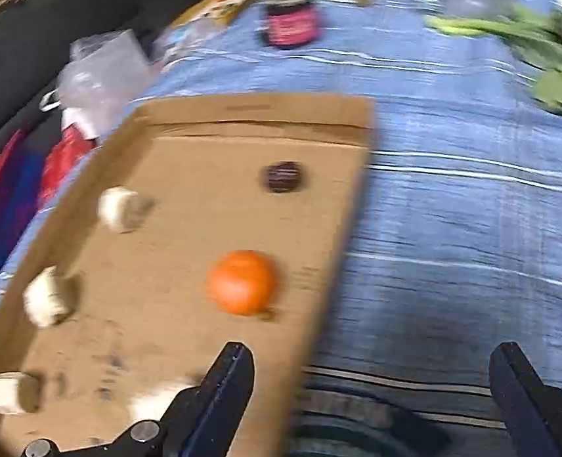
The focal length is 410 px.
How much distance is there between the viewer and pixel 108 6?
961mm

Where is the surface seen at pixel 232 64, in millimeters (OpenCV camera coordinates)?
(-56, -166, 389)

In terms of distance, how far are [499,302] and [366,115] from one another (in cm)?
14.4

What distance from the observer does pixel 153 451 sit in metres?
0.071

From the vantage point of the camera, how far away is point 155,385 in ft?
0.644

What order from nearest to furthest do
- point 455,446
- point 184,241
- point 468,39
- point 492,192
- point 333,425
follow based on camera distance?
point 455,446, point 333,425, point 492,192, point 184,241, point 468,39

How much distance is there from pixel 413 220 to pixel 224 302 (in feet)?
0.385

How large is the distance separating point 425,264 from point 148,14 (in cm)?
118.6

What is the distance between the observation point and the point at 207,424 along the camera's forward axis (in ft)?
0.262

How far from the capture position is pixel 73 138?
67.4 cm

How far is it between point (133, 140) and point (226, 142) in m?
0.085

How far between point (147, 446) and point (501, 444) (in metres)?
0.148

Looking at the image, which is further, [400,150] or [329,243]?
[400,150]

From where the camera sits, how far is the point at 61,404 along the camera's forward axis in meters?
0.203

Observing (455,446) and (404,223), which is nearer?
(455,446)

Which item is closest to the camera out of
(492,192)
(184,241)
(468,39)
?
(492,192)

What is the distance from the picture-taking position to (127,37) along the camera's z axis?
76.8 centimetres

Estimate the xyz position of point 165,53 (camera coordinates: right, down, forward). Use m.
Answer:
(-0.310, -0.434, 0.928)

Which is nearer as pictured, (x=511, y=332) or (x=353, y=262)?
(x=511, y=332)

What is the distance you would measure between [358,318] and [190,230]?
125mm

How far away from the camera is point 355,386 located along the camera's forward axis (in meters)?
0.175

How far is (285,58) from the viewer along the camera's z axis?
0.375 meters

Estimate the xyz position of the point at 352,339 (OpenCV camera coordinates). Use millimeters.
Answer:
(34, 55, 191)
